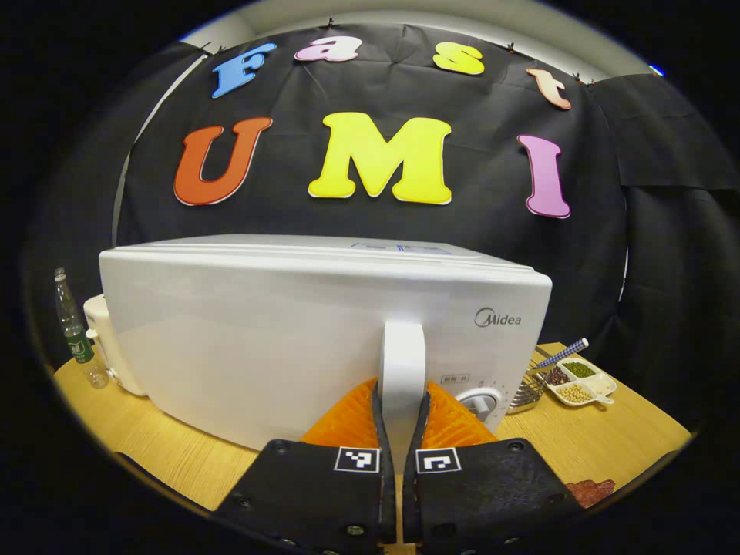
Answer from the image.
From the camera, how far is the surface at column 424, row 199?
=> Somewhere near 55.1cm.
Could you check which is nearer to the camera, the surface at column 262, row 260 or the surface at column 206, row 199?
=> Should be the surface at column 262, row 260.
how much deeper in the frame is the surface at column 282, row 194 than the surface at column 235, row 284
=> 41.7cm, approximately.
How far away does the surface at column 341, row 334 sit from the point where this was shot?
=> Looks like 12.4cm.
How far away from the viewer does the surface at column 327, row 445 sit?
=> It's roughly 7.2cm from the lens.
Tell me the distance between the surface at column 206, row 199 and the surface at column 235, row 284.
=> Somewhere around 57.9cm.
